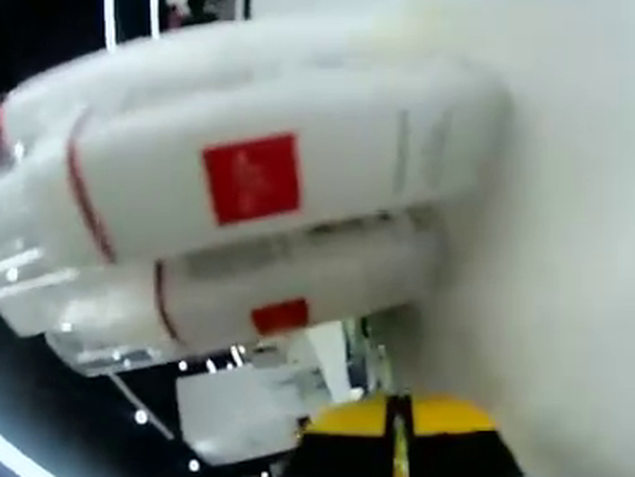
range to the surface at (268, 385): 4148 mm
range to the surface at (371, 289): 93 mm
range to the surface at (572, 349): 54 mm
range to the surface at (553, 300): 58 mm
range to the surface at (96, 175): 45 mm
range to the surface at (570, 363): 55 mm
